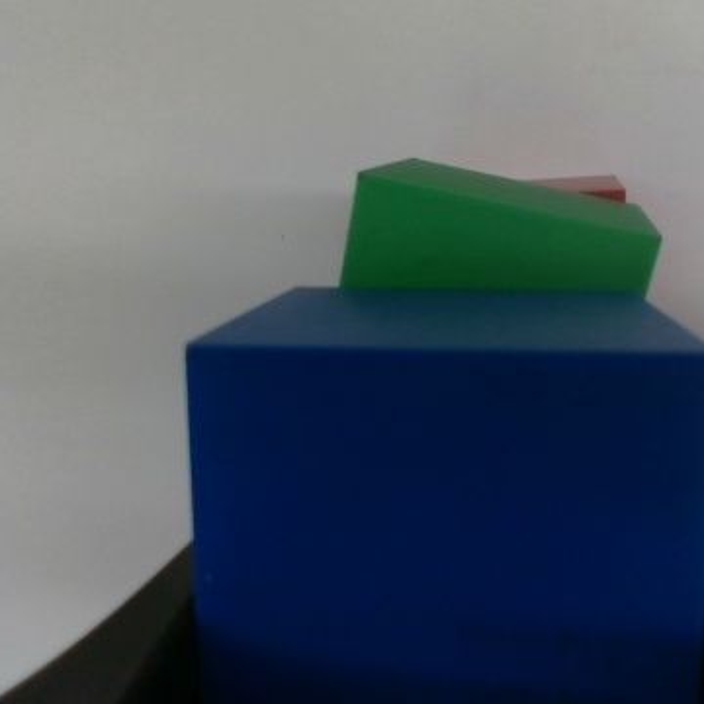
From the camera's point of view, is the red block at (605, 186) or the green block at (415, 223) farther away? red block
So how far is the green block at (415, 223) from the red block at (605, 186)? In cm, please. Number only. 9.2
